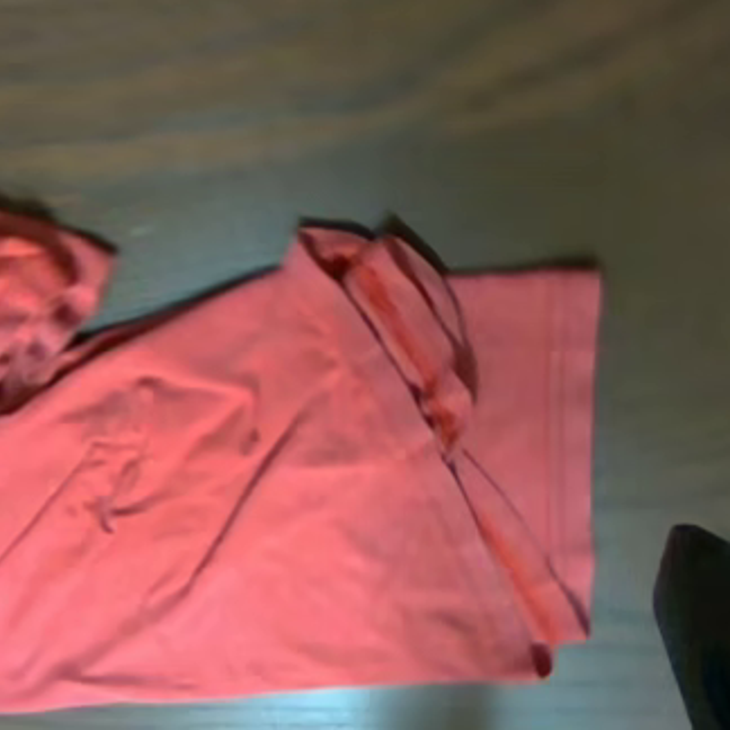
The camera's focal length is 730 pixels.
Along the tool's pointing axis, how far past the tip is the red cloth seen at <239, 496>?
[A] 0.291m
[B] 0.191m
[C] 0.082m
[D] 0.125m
[B]
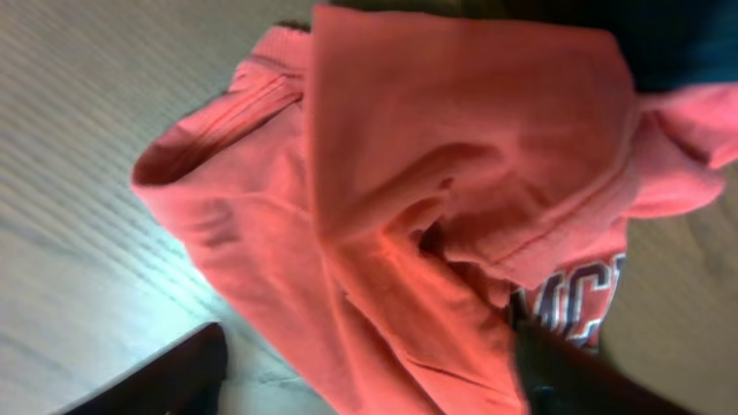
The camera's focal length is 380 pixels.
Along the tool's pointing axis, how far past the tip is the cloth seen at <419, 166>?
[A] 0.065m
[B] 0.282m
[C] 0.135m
[A]
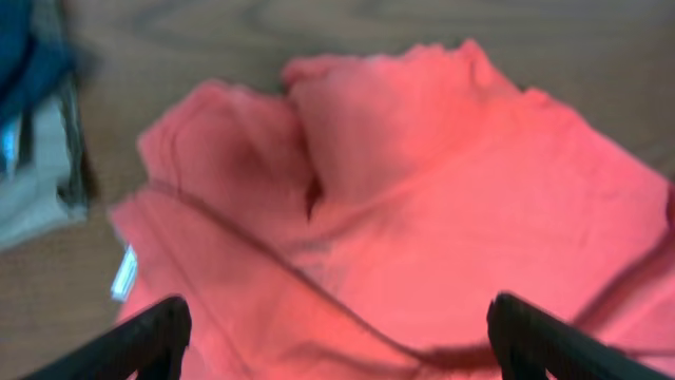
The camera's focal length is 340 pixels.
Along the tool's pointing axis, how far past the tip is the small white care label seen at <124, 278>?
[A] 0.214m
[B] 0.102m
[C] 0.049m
[B]
